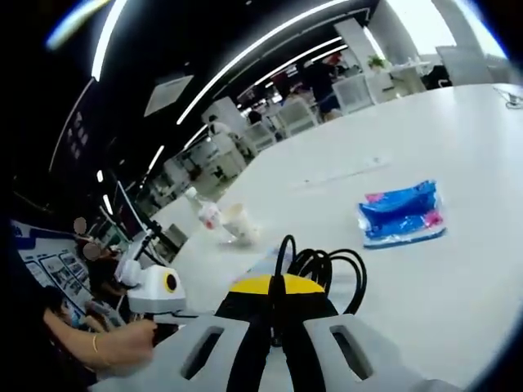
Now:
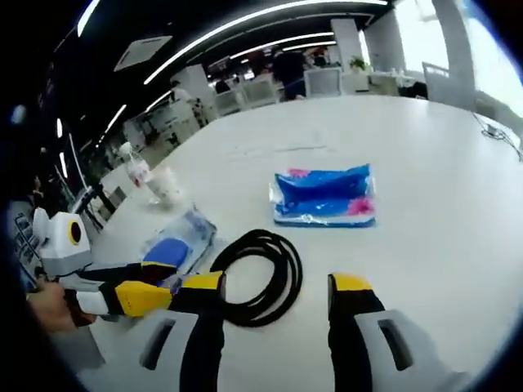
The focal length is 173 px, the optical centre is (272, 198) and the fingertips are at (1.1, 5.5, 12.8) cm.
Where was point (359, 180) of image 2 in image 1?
[428, 196]
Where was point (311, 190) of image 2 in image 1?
[392, 213]
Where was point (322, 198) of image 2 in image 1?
[401, 218]
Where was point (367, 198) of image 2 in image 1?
[436, 210]
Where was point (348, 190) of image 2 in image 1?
[420, 206]
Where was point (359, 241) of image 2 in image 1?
[437, 251]
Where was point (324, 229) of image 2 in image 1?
[407, 245]
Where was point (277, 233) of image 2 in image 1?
[368, 257]
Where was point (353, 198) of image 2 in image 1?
[425, 212]
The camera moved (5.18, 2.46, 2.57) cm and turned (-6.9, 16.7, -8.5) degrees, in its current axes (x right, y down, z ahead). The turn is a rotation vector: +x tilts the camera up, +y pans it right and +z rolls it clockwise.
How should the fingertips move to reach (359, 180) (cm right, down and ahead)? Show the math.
In image 1: (428, 196)
Lens distortion: too large to triangulate
Depth: about 19.8 cm
Right of the camera: about 10.8 cm
Down from the camera: about -2.3 cm
Offset = (right, down, depth) - fingertips = (10.8, -2.3, 19.8) - (1.1, 5.5, 12.8) = (9.7, -7.8, 7.0) cm
Would the fingertips close on that exact spot? no
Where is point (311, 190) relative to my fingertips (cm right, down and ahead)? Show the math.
In image 1: (392, 213)
Lens distortion: too large to triangulate
Depth: about 22.2 cm
Right of the camera = (x - centre x) * depth / focal length = (311 - 272) * 22.2 / 173 = 5.0 cm
Down from the camera = (y - centre y) * depth / focal length = (190 - 198) * 22.2 / 173 = -1.0 cm
Offset = (right, down, depth) - fingertips = (5.0, -1.0, 22.2) - (1.1, 5.5, 12.8) = (3.9, -6.5, 9.4) cm
Would the fingertips close on that exact spot? no
